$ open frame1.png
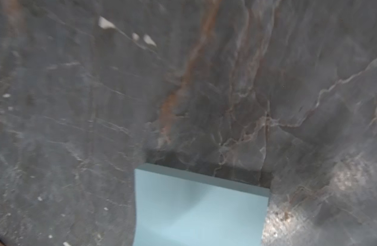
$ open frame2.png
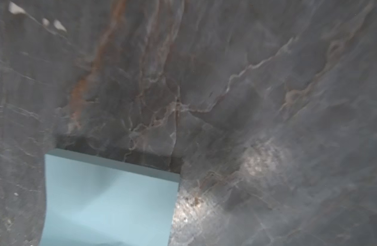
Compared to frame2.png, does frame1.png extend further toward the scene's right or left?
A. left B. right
A. left
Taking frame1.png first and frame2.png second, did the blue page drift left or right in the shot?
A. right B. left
B. left
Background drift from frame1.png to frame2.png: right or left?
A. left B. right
A. left
